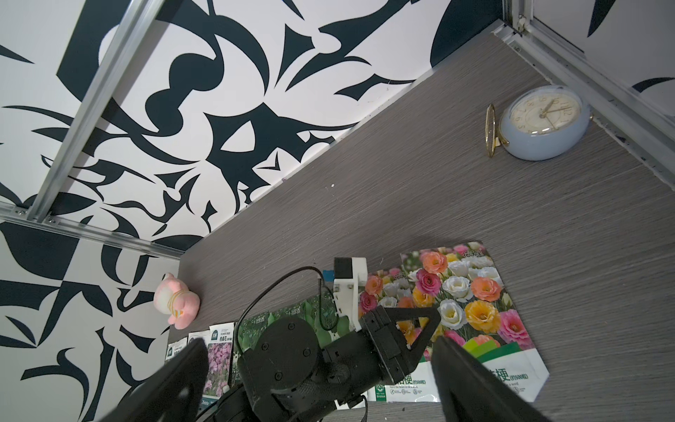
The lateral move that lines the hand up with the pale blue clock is 27.3 centimetres to the right.
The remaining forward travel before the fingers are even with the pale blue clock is 25.4 centimetres.
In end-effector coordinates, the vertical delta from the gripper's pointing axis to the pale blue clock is 5.0 centimetres up.
